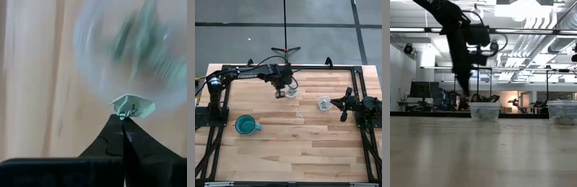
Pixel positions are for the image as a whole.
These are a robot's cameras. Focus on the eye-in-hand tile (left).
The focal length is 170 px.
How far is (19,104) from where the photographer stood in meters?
0.22

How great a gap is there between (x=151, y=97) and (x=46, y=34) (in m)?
0.14

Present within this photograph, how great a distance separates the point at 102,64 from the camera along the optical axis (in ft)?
0.61

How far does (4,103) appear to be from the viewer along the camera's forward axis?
0.23 meters

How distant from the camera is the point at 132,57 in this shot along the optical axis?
176 millimetres

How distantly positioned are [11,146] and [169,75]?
21.7 centimetres

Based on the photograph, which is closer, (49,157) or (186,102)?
(186,102)

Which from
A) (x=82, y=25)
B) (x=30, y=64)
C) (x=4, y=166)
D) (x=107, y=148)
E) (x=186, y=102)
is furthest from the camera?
(x=30, y=64)

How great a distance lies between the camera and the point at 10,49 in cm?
21.4

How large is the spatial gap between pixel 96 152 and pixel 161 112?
0.13m

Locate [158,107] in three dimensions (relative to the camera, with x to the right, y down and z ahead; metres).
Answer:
(0.069, 0.014, 0.174)

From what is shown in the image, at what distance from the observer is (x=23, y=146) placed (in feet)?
0.74

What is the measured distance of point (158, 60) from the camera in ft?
0.55

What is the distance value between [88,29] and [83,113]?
9.3cm

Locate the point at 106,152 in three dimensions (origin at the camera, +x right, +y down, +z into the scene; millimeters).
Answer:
(5, 21, 61)

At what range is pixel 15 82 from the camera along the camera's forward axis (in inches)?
8.59

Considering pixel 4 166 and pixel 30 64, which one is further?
pixel 30 64

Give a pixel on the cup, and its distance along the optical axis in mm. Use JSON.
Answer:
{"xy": [147, 52], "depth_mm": 171}
